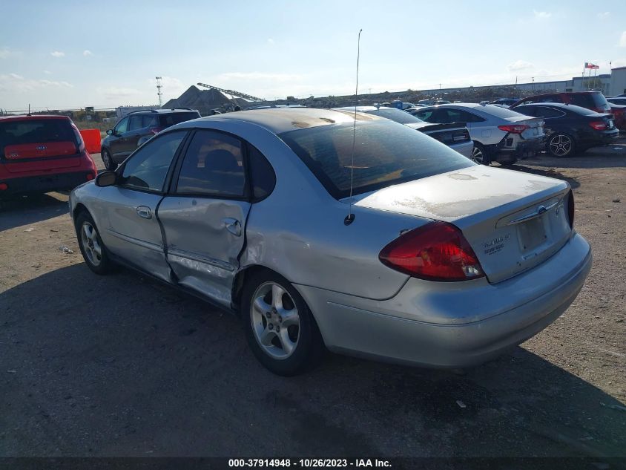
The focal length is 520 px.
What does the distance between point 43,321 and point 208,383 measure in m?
1.96

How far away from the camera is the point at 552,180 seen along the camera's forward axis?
3.41 meters

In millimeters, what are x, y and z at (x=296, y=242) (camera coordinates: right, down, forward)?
(-96, 43, 3004)

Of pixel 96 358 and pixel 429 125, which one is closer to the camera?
pixel 96 358

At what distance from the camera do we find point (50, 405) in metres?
3.21

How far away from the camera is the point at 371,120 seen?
415cm

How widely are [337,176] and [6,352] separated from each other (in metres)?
2.86

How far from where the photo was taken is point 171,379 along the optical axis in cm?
345

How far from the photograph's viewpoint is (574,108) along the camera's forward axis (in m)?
13.5

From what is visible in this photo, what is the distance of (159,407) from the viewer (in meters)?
3.14

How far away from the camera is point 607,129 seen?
43.2 feet

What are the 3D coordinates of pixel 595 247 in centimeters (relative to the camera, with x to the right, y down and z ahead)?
(312, 14, 574)

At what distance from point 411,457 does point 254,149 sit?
2.12 metres

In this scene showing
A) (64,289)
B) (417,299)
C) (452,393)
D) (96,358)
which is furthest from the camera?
(64,289)

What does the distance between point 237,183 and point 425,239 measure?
151 centimetres

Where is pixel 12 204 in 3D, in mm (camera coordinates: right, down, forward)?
(-6051, -612, 10473)

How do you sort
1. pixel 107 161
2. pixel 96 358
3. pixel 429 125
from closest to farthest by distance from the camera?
pixel 96 358, pixel 429 125, pixel 107 161

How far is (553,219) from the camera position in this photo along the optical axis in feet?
10.5

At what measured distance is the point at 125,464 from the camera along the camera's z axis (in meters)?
2.66

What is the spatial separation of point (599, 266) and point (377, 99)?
55793 mm

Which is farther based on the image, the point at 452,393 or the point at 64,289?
the point at 64,289

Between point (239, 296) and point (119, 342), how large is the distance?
113 cm

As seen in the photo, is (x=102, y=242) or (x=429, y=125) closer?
(x=102, y=242)
